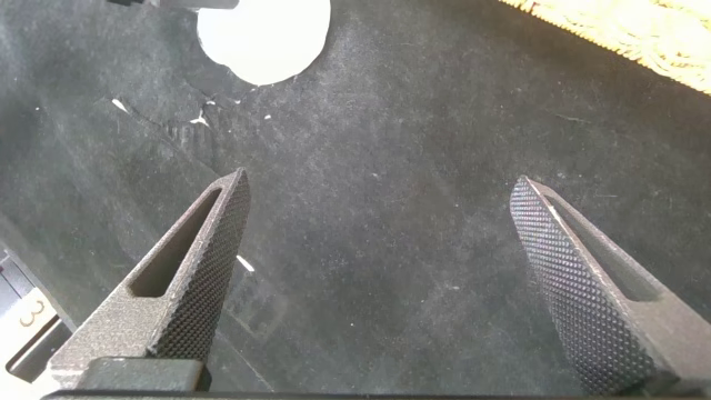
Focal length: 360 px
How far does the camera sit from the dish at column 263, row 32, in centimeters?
30.1 centimeters, roughly.

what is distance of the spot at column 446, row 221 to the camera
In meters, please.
Approximately 0.246 meters.

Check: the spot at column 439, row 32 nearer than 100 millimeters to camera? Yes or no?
no

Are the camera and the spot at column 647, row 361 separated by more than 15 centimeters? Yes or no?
no

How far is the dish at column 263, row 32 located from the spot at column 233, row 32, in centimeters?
Around 3.1 centimeters, point to point.

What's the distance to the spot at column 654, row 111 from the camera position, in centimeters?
Estimated at 20.4 centimeters.

